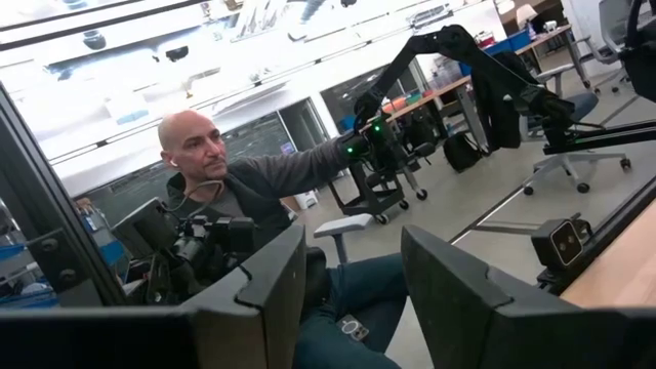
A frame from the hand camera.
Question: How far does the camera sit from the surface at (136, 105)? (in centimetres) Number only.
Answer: 400.7

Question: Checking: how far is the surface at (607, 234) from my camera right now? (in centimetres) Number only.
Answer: 42.6

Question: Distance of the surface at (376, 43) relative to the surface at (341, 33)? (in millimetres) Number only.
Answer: 553

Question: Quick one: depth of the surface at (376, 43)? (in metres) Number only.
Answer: 5.046

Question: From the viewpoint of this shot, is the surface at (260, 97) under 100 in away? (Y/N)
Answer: N.

